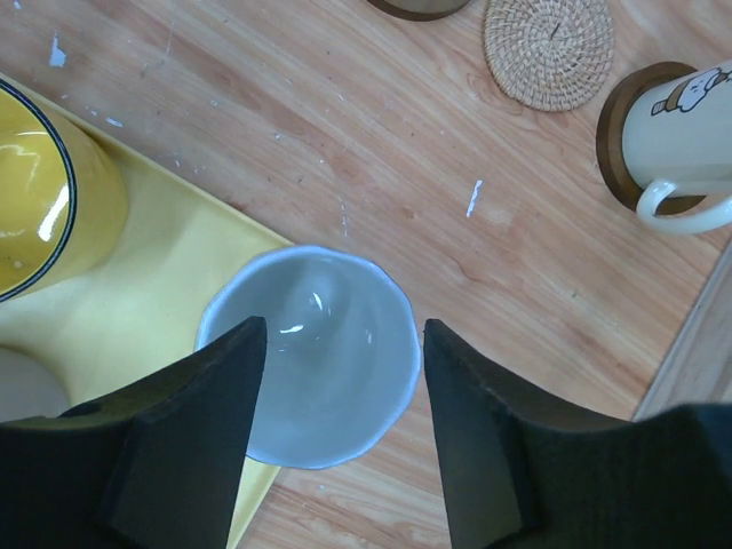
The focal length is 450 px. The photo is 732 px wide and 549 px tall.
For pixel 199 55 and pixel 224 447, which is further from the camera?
pixel 199 55

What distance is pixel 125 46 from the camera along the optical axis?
23.9 cm

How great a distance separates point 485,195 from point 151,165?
206mm

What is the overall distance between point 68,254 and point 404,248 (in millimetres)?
184

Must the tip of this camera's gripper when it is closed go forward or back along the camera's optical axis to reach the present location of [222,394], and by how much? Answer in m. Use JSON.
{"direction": "back", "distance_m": 0.047}

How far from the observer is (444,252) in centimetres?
29.5

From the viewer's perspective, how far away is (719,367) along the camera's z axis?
0.314 meters

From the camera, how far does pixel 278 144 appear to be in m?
0.264

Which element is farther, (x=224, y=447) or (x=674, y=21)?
(x=674, y=21)

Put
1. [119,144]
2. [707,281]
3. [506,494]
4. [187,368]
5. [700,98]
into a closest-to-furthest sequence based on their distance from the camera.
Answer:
[506,494], [187,368], [119,144], [700,98], [707,281]

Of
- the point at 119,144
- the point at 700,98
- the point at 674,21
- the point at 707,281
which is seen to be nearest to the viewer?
the point at 119,144

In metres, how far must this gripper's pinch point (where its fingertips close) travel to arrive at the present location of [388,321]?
0.036

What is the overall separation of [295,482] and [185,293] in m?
0.138

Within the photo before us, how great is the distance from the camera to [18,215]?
0.749 feet

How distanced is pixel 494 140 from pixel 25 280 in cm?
26.8

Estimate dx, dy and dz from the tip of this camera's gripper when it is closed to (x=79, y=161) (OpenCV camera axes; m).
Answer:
(-0.103, -0.062, 0.021)

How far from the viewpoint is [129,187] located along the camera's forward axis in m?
0.243

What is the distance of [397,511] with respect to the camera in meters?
0.303

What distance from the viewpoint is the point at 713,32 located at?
0.334 m

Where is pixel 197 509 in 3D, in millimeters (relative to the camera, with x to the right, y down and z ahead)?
(-33, 47, 87)

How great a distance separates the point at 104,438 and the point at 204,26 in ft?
0.838

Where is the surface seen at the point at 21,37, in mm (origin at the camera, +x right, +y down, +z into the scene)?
(-176, -121, 228)

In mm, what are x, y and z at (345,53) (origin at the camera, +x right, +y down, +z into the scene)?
(-10, -132, 269)

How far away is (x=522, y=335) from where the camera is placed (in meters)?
0.315

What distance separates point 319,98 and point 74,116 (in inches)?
5.16

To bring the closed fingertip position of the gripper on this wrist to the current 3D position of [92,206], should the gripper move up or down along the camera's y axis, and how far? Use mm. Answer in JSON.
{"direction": "up", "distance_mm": 46}

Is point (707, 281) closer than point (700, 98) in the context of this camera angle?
No
